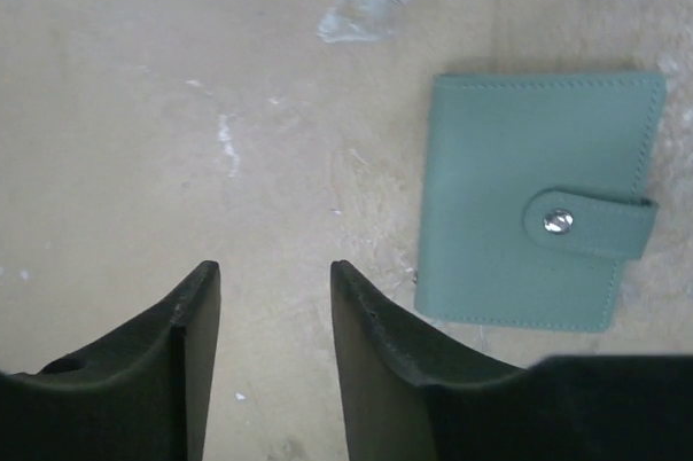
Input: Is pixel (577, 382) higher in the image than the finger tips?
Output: No.
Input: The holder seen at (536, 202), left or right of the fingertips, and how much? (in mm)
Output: Should be 98 mm right.
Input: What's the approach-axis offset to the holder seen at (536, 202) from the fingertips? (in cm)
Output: Approx. 4.0 cm.
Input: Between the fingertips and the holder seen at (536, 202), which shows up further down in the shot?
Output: The fingertips are further down in the shot.
